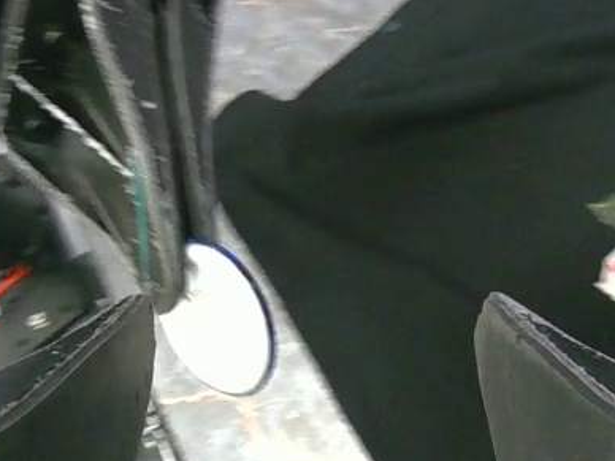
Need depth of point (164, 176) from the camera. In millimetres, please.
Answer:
175 mm
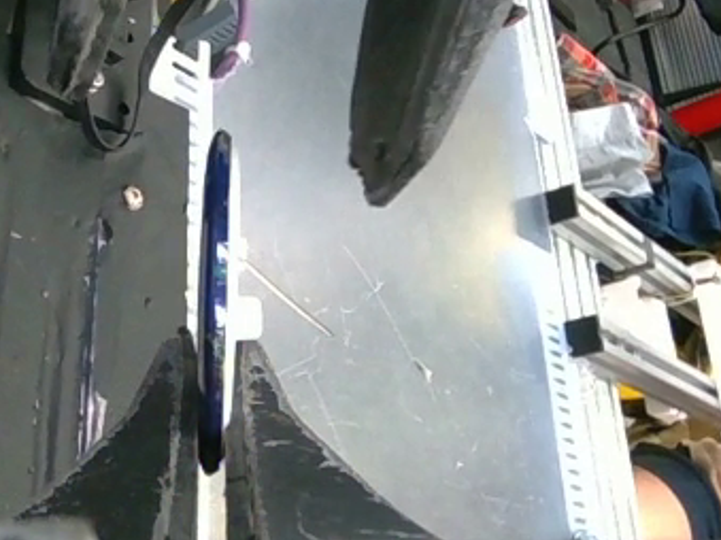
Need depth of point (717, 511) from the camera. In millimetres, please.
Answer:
968 mm
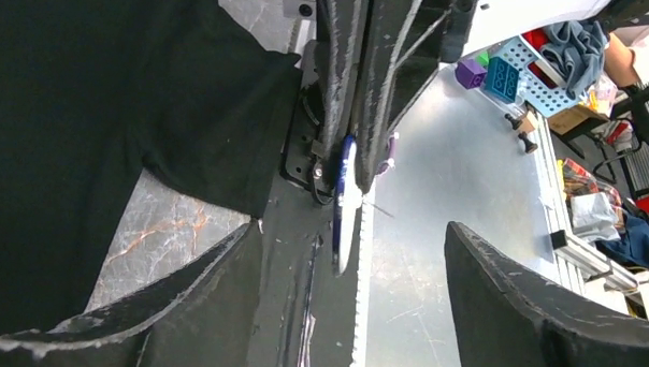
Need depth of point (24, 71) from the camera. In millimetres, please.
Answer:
341 mm
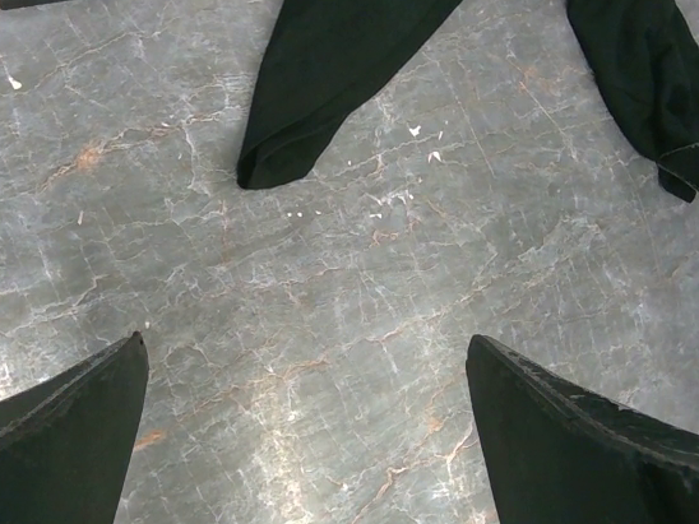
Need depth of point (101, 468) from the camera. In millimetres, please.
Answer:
110 mm
